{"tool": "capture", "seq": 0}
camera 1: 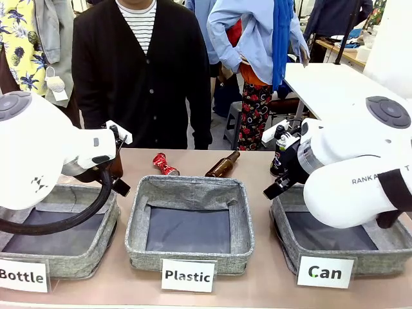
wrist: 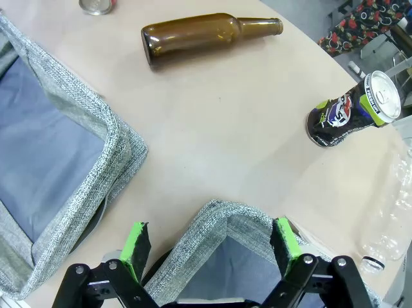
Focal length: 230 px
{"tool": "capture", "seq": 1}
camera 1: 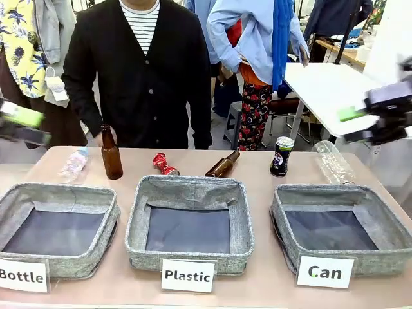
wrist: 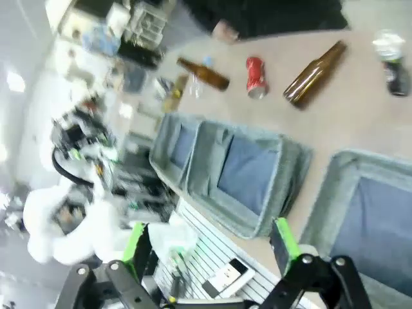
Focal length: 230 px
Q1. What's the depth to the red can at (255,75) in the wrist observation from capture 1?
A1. 24.0 inches

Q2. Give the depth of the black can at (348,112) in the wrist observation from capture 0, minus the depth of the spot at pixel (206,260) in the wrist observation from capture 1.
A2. -24.5 inches

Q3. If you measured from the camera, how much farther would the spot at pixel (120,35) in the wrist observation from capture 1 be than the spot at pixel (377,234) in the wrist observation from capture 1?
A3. 150.9 inches

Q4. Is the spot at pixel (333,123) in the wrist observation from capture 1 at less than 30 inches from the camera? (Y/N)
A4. Y

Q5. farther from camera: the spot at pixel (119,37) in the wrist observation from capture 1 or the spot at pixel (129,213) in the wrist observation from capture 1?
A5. the spot at pixel (119,37) in the wrist observation from capture 1

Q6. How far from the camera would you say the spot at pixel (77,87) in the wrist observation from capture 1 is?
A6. 177.6 inches

